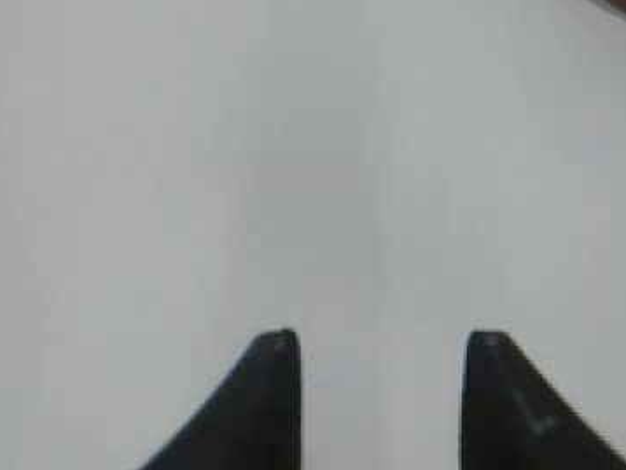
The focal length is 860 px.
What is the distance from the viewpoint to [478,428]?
4.10 inches

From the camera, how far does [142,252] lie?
36.6 centimetres

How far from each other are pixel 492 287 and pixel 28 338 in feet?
0.595

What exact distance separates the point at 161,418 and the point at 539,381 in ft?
0.784

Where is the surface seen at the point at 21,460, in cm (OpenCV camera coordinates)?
(-10.1, 7.8, 31.5)

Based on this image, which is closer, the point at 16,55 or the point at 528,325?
the point at 528,325

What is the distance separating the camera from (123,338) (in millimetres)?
341

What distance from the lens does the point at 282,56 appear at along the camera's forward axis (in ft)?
1.424

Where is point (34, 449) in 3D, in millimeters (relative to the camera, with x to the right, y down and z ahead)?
(-97, 75, 317)

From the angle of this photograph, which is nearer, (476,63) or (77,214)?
(77,214)

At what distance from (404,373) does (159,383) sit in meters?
0.091

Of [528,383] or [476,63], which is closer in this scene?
[528,383]

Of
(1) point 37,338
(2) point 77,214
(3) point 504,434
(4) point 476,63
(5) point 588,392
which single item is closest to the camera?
(3) point 504,434

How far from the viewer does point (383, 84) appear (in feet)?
1.365

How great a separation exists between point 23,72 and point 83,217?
0.108 metres

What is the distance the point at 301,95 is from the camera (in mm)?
416

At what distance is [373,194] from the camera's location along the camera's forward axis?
374 millimetres

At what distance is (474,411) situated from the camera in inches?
4.16

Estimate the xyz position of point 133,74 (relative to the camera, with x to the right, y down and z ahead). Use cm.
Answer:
(-9.0, -8.1, 43.4)

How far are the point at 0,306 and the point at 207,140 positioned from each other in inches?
4.48

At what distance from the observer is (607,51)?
0.419 m

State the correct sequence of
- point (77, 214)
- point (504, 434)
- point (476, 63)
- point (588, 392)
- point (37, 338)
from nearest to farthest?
1. point (504, 434)
2. point (588, 392)
3. point (37, 338)
4. point (77, 214)
5. point (476, 63)

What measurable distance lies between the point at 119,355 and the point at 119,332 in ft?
0.034
